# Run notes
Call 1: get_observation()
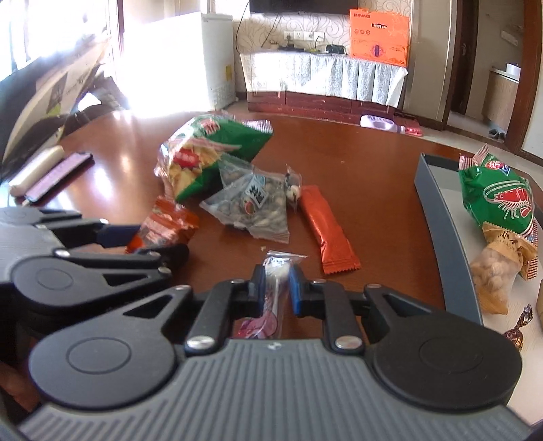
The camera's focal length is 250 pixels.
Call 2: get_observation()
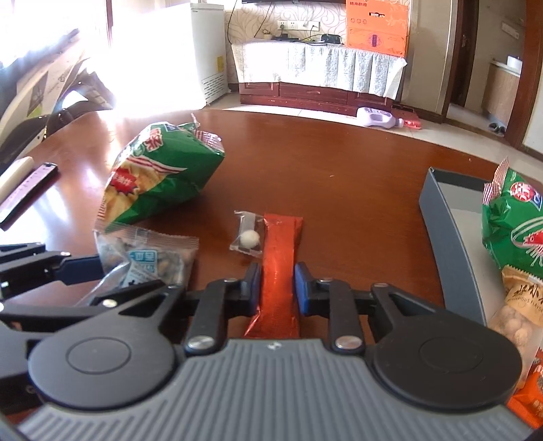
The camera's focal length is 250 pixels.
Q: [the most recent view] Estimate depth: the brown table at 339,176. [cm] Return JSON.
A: {"result_cm": 27.1}
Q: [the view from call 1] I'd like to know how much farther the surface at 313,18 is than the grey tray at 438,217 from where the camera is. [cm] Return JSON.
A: {"result_cm": 147.7}
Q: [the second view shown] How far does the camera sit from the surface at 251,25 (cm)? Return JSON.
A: {"result_cm": 177.6}
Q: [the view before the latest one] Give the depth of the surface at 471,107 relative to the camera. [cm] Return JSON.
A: {"result_cm": 245.3}
